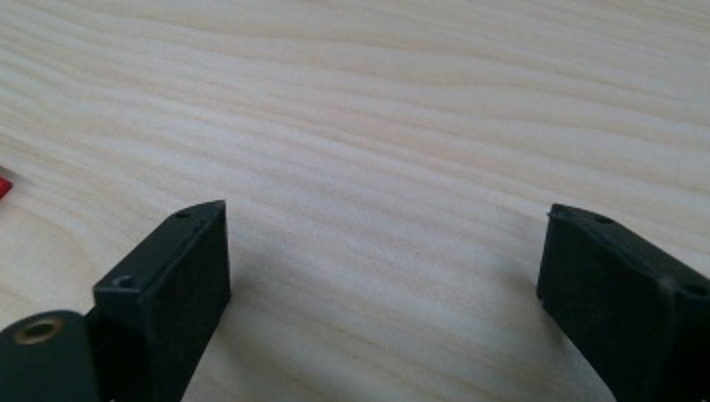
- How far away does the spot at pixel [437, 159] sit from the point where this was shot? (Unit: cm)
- 12.2 cm
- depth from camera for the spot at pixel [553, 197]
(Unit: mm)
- 117 mm
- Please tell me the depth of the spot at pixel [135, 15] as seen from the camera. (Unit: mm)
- 149 mm
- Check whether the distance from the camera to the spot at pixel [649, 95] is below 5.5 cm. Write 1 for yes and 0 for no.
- 0
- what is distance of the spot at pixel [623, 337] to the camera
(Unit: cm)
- 6.9 cm
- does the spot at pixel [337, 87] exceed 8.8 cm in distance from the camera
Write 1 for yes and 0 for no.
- 1
